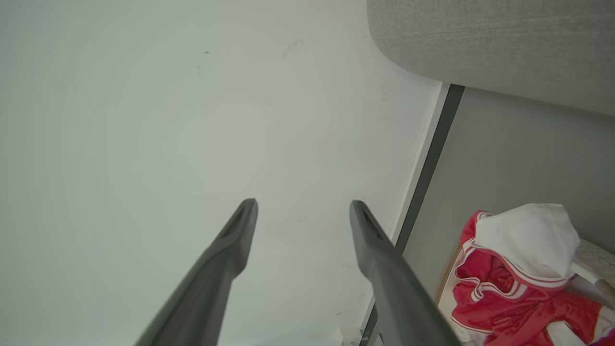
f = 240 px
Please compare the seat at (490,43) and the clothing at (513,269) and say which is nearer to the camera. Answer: the seat
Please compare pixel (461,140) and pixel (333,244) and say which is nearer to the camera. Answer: pixel (461,140)
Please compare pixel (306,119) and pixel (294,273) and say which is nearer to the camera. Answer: pixel (306,119)
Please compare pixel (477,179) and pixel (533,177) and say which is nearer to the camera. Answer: pixel (533,177)
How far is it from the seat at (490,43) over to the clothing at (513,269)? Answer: About 27.1 cm.
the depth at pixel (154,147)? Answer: The camera is 53.5 cm from pixel (154,147).
